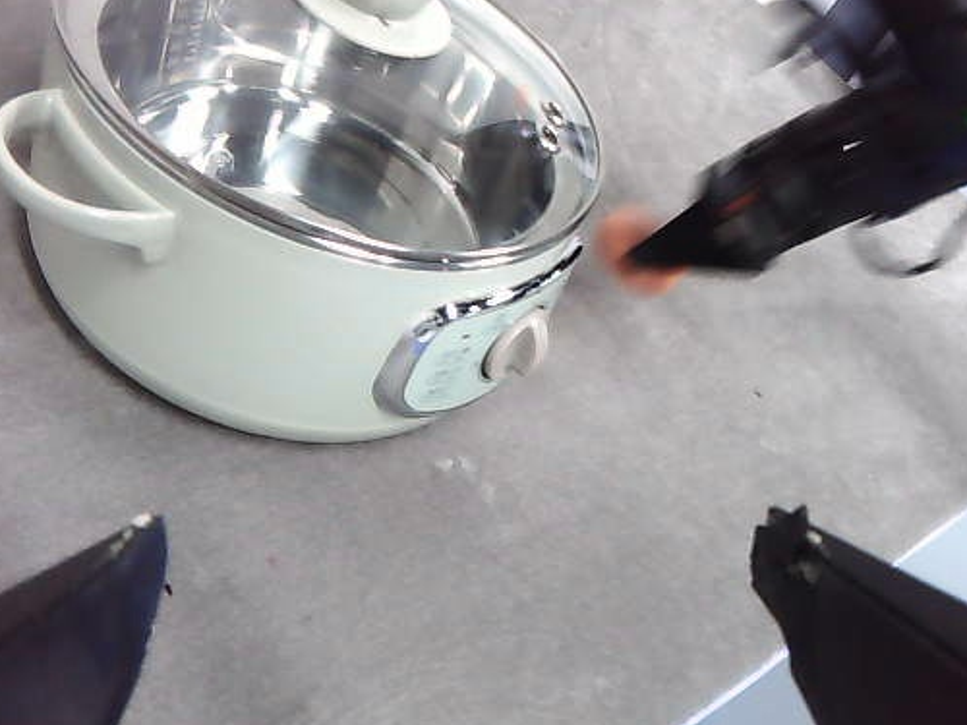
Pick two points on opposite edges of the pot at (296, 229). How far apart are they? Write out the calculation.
Physical size ~ 22.3 cm
Edges: (44, 76), (574, 263)
Size in pixels = sqrt((574 - 44)**2 + (263 - 76)**2) = 562 px
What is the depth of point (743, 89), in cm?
88.3
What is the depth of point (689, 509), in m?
0.488
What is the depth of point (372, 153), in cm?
50.2
